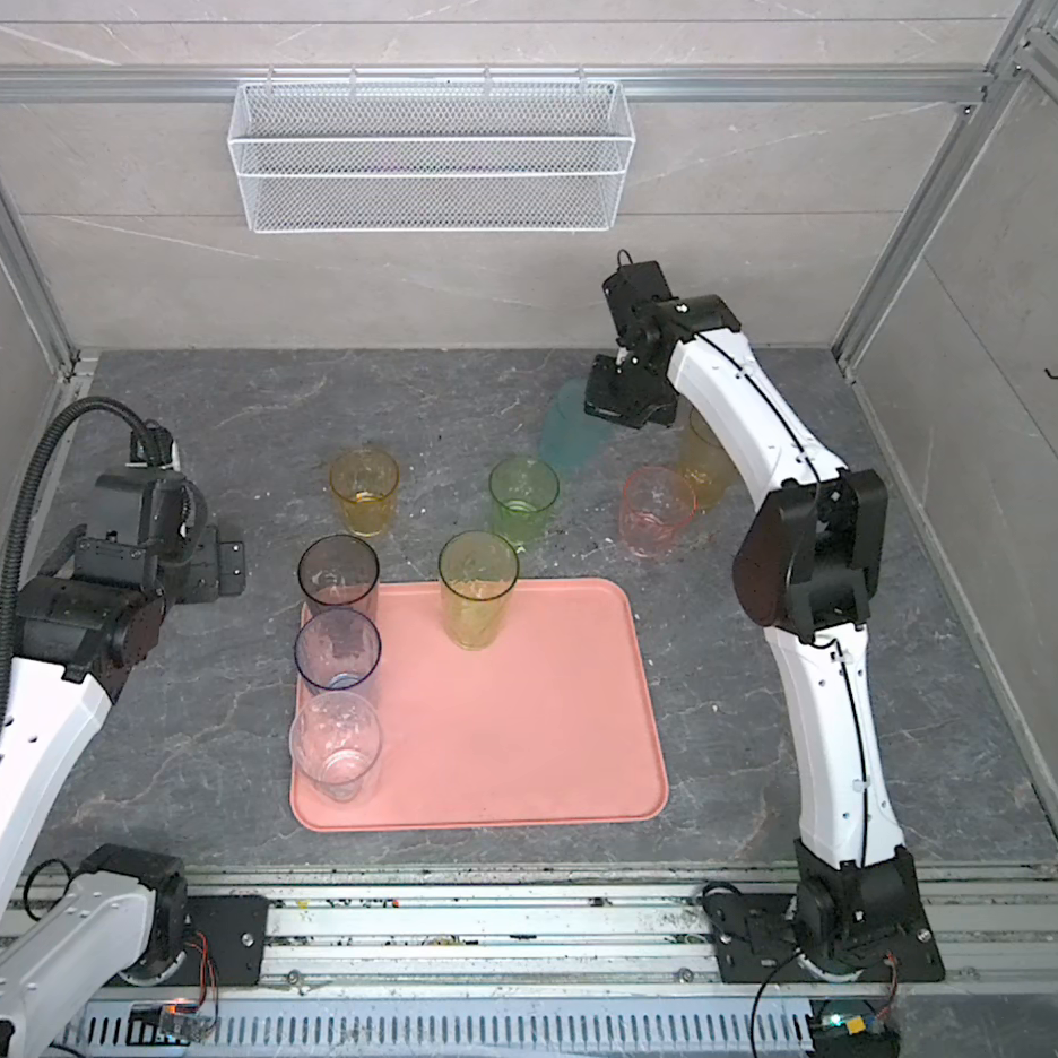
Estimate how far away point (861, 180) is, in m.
1.061
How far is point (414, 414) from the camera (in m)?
1.162
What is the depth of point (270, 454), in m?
1.115
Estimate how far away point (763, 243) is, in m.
1.146
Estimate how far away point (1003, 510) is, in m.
0.982
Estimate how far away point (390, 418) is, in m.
1.158
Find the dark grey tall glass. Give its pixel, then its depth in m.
(330, 565), 0.843 m
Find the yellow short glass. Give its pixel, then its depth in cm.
(367, 504), 97.2 cm
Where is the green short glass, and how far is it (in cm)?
(520, 500), 104.7 cm
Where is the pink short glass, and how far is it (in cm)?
(651, 512), 104.1 cm
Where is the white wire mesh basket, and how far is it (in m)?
(466, 167), 0.965 m
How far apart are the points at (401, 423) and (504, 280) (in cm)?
25.3
